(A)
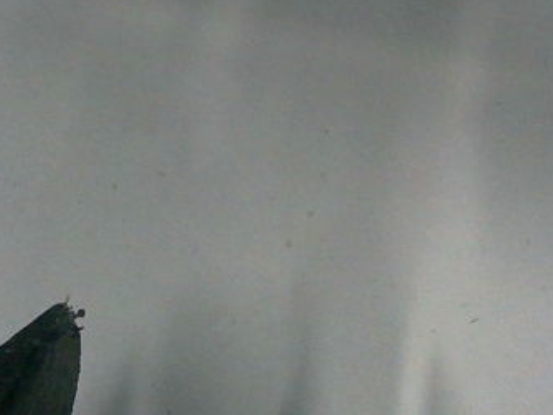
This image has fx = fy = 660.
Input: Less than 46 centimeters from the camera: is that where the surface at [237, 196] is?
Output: yes
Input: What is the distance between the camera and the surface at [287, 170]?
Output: 21.7 centimeters
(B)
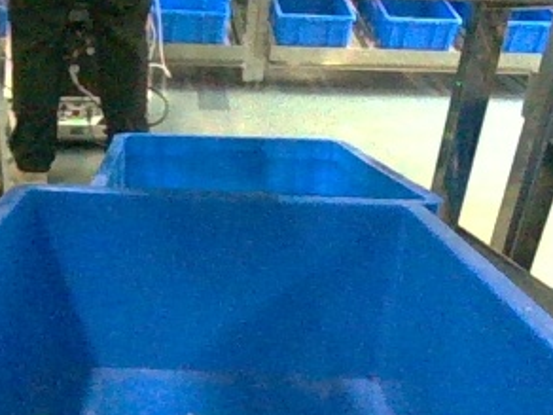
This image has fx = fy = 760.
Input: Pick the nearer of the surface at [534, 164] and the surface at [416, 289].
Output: the surface at [416, 289]
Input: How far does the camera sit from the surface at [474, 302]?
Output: 50.2 centimeters
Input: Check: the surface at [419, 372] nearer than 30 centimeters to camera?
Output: no
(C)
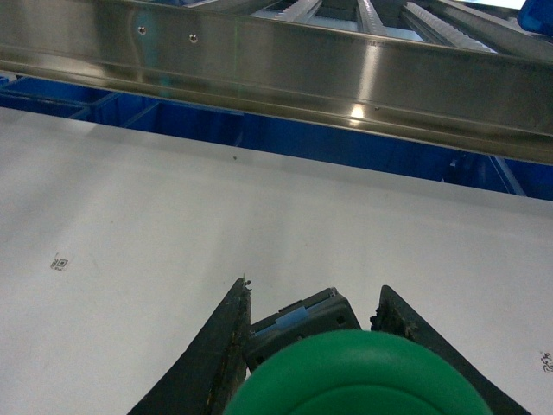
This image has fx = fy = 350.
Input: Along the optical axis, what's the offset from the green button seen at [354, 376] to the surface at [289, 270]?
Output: 29.0 centimeters
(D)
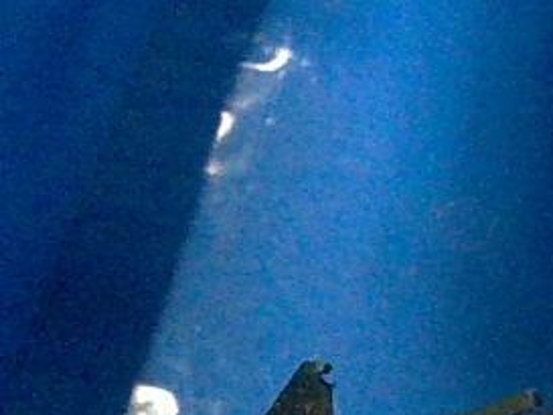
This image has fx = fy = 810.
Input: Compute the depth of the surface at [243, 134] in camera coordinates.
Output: 35.4 centimeters
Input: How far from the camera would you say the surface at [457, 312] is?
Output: 31.1 centimeters
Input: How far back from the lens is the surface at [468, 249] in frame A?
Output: 21.0 centimeters
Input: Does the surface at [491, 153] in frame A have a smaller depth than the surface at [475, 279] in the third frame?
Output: yes
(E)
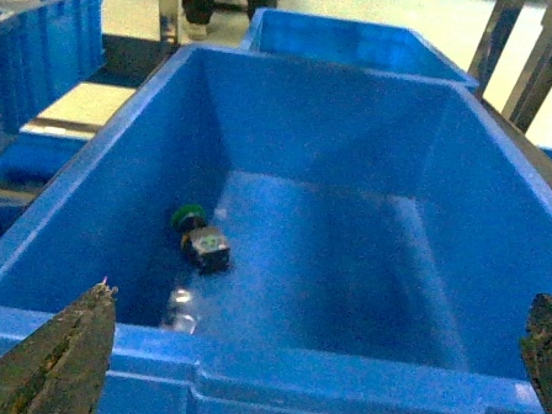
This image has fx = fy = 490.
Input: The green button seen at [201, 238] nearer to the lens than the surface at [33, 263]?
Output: no
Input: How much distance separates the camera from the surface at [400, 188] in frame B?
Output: 82.4 centimeters
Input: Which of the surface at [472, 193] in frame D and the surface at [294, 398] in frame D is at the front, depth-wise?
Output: the surface at [294, 398] in frame D
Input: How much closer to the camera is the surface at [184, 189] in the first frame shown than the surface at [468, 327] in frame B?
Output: 29.2 centimeters
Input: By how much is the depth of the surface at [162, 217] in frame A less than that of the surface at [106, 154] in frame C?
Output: 23.4 centimeters
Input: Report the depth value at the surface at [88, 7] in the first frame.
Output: 23.3 centimeters
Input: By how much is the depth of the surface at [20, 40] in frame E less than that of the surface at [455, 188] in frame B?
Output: 44.5 centimeters
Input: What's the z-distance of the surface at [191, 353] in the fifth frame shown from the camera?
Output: 20.3 centimeters
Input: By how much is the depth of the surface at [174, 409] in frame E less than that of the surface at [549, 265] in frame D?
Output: 10.3 centimeters
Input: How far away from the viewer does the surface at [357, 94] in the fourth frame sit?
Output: 36.9 centimeters
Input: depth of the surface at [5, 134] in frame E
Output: 64.4 centimeters
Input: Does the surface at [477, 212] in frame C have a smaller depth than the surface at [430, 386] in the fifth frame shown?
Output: no
